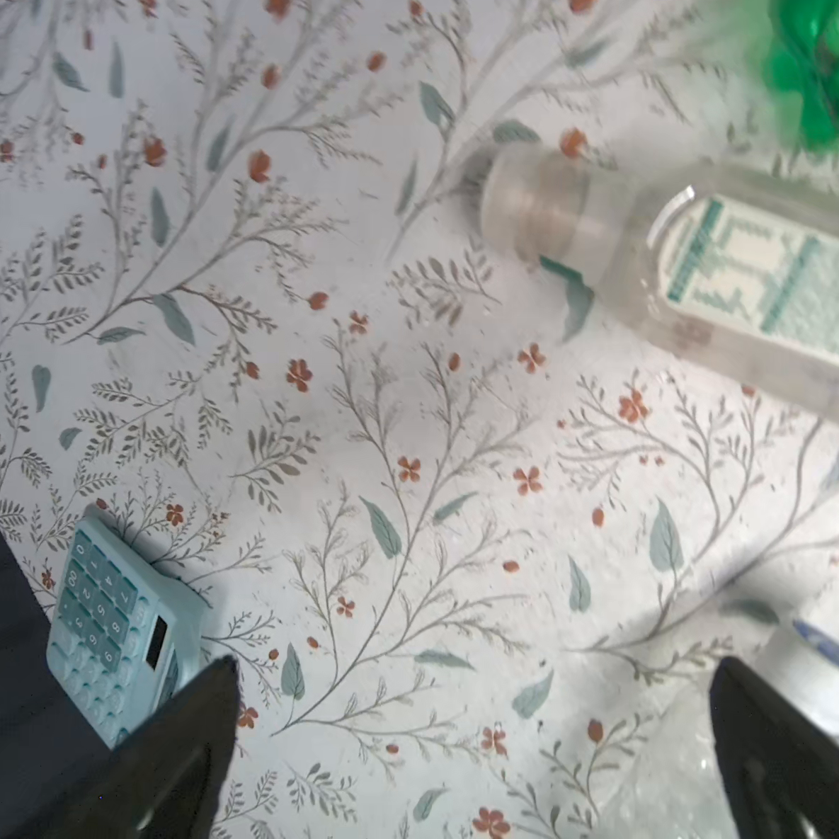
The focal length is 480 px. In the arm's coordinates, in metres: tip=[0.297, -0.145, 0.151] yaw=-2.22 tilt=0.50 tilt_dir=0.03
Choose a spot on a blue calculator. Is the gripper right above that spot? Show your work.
Blue calculator: pixel (124, 642)
Where the gripper would land: (562, 502)
Offset right in the image ≈ -0.264 m
Offset up in the image ≈ -0.097 m
Image right, in the arm's axes = (cos(yaw), sin(yaw)) = (cos(-2.22), sin(-2.22)) = (-0.605, -0.797)
Image up, in the arm's axes = (-sin(yaw), cos(yaw)) = (0.797, -0.605)
Move = offset right * image right + offset up * image up = -0.264 * (-0.605, -0.797) + (-0.097) * (0.797, -0.605) = (0.082, 0.269) m
Target = tip + move = (0.297, -0.145) + (0.082, 0.269) = (0.379, 0.124) m
Distance to move = sqrt(0.082^2 + 0.269^2) = 0.281 m
Lined up (within 0.02 m)? 0.281 >= 0.02, so no
